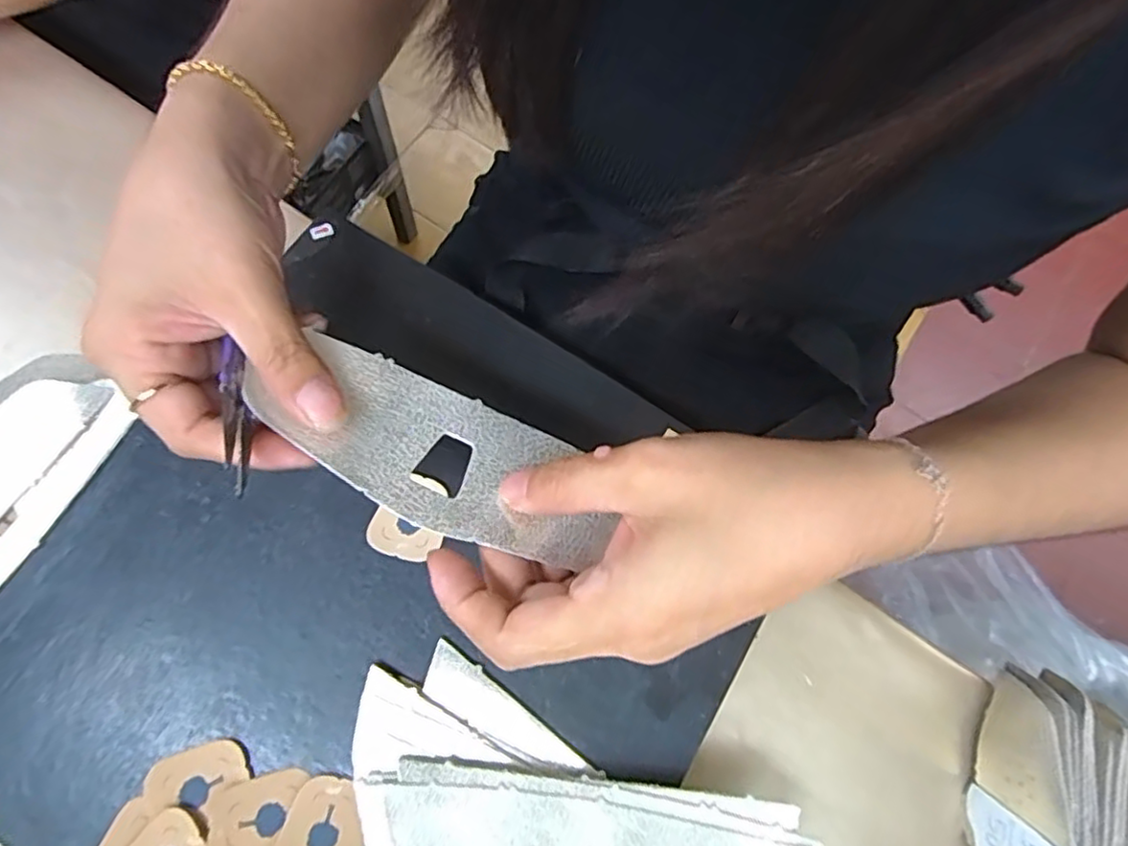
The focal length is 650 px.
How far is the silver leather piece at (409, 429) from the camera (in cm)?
23.6
